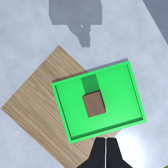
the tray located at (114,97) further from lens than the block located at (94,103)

yes

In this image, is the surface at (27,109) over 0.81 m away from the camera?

no

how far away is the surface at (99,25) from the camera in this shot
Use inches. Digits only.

12.8

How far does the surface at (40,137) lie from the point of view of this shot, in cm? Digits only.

35.6

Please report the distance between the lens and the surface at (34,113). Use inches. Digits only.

14.0

